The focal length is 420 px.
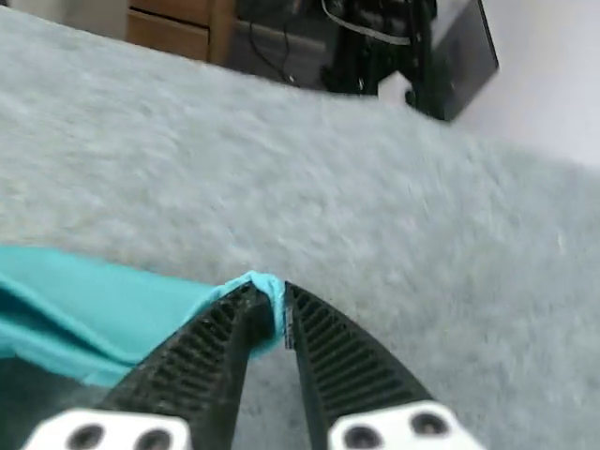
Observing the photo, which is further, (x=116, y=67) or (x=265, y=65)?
(x=265, y=65)

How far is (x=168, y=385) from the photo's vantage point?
0.09 meters

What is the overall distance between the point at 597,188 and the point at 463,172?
7.7 centimetres

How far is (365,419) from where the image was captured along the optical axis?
0.08 m

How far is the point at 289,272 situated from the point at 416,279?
0.190 ft

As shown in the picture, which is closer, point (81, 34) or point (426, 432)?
point (426, 432)

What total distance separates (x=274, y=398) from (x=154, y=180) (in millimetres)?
105

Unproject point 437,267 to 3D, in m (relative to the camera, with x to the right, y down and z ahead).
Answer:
(0.065, 0.022, 0.196)

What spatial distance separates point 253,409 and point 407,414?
97 millimetres

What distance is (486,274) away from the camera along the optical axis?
198 mm

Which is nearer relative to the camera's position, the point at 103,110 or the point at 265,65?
the point at 103,110

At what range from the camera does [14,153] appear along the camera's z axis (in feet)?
0.60

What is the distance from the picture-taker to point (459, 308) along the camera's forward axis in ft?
0.62

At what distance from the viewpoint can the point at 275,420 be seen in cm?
15.9

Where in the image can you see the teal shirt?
(113, 300)

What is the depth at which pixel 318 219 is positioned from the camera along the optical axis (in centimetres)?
19.5

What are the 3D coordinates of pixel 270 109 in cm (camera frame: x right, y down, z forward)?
(-1.2, -5.6, 21.5)

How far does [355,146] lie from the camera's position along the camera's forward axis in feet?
0.70
